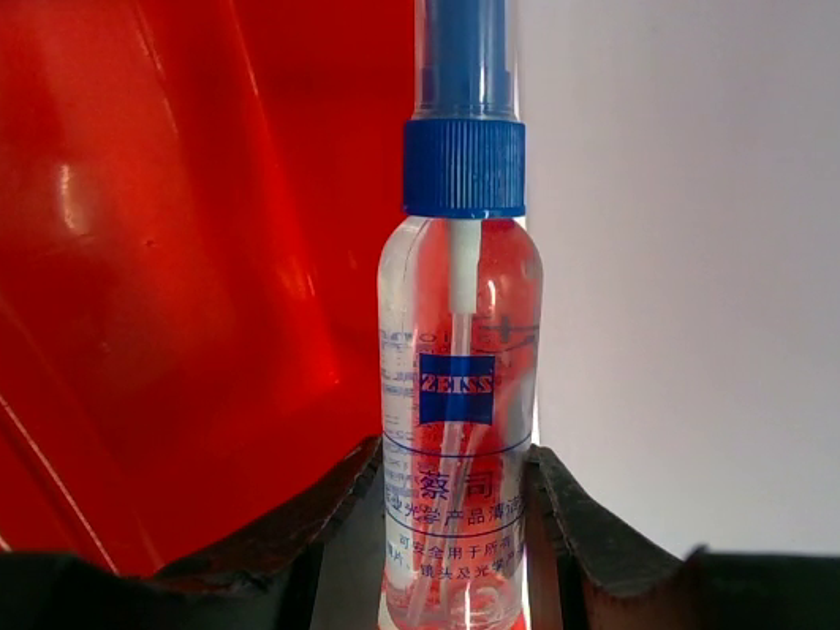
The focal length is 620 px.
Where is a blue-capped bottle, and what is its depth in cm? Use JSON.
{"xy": [459, 277], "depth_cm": 10.8}
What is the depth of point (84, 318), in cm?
17.3
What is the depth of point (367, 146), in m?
0.178
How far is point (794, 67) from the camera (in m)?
0.220
